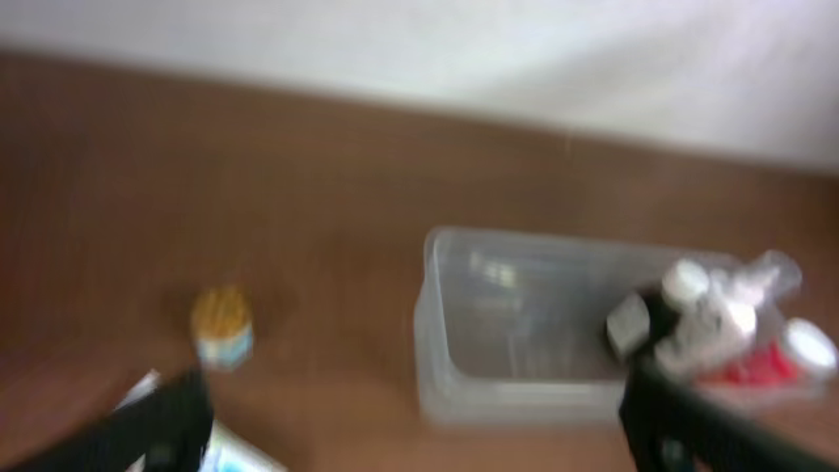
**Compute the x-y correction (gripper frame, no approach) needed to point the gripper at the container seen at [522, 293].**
Right: 9.8 cm and down: 15.9 cm.

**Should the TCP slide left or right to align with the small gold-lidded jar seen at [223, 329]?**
Left.

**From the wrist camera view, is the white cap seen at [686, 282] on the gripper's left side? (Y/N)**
N.

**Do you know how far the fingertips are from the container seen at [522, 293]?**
33.4 cm.

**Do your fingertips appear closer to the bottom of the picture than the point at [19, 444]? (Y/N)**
N.

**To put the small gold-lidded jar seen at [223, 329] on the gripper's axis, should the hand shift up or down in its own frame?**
Down.

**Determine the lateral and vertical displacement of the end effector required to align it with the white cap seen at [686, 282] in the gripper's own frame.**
Right: 21.8 cm and down: 11.5 cm.

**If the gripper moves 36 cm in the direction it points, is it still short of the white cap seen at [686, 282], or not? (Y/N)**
N.

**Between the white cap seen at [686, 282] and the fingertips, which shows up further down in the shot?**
The fingertips.

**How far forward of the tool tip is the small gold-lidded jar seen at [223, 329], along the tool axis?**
17.1 cm.

